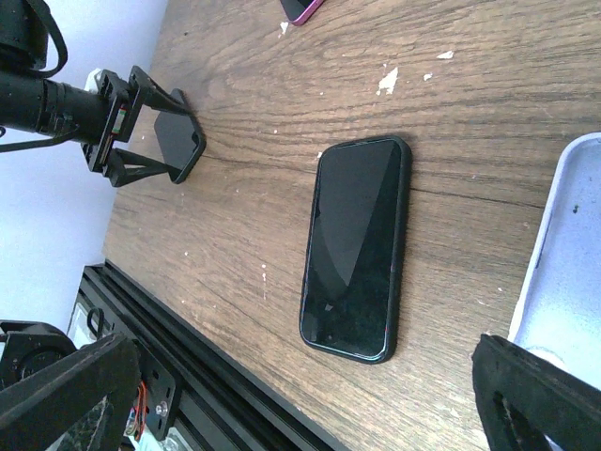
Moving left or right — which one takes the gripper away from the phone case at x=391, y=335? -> left
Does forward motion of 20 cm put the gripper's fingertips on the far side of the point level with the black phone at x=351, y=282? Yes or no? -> yes
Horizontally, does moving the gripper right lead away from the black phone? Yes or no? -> no
